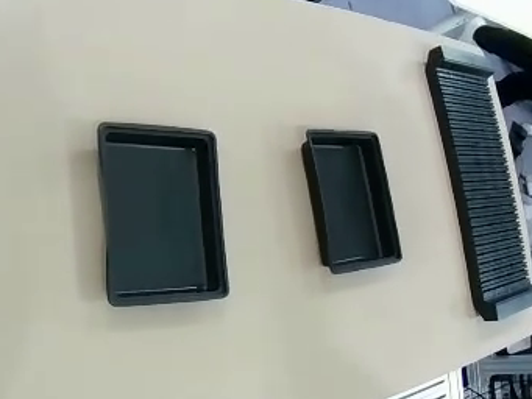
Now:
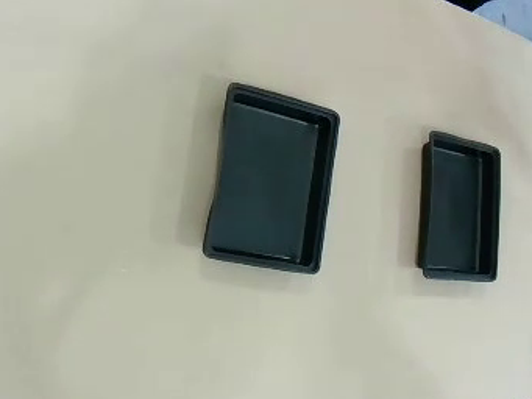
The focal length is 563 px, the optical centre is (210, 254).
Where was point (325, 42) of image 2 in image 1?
[185, 64]
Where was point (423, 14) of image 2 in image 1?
[277, 16]
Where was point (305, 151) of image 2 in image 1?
[187, 177]
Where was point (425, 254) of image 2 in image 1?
[328, 251]
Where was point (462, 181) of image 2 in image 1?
[347, 172]
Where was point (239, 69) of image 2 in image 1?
[104, 108]
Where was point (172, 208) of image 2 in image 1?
[67, 264]
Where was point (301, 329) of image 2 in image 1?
[225, 355]
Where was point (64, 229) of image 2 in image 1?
out of view
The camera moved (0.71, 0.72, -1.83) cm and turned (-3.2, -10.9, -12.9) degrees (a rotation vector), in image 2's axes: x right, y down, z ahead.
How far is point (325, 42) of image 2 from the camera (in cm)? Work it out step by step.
Match in image 1: (185, 64)
Lens distortion: too large to triangulate
Estimated depth: about 65.0 cm
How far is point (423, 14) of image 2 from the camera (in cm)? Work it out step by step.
Match in image 1: (277, 16)
Lens distortion: too large to triangulate
Estimated depth: about 70.6 cm
